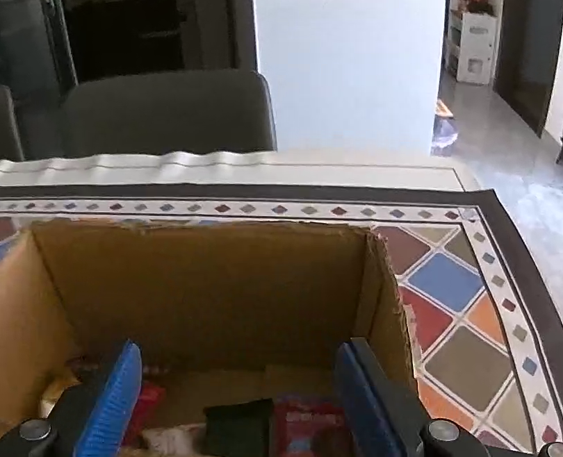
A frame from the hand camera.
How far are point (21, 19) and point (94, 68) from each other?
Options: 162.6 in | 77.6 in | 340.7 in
77.6 in
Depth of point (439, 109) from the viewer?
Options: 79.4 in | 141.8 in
79.4 in
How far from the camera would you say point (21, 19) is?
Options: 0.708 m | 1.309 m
1.309 m
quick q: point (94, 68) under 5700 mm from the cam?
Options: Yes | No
Yes
